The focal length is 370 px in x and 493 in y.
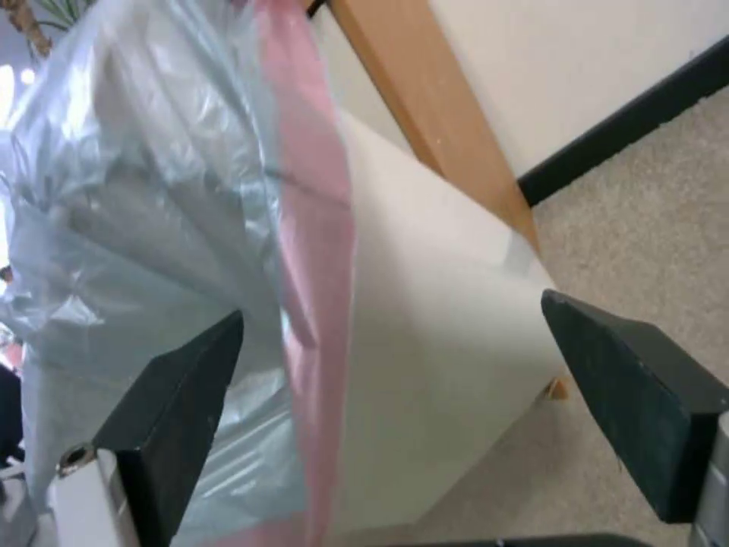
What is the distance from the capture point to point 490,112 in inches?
25.39

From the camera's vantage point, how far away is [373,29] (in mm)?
332

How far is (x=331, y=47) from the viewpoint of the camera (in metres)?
0.306
